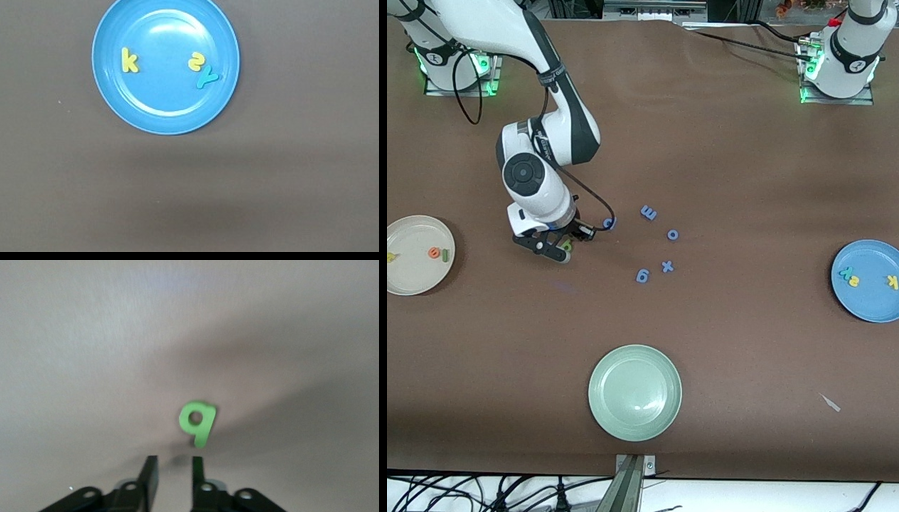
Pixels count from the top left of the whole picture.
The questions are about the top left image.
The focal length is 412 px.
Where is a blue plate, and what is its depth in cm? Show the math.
Location: (115, 92)
Edge pixels: (91, 58), (239, 58)
Span in pixels = 239 − 91 = 148 px
Real span ≈ 19.9 cm
Depth = focal length × real span / span in pixels = 412 × 19.9 / 148 = 55.4 cm
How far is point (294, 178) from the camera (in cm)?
60.3
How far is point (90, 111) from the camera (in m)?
0.59
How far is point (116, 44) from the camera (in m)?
0.56
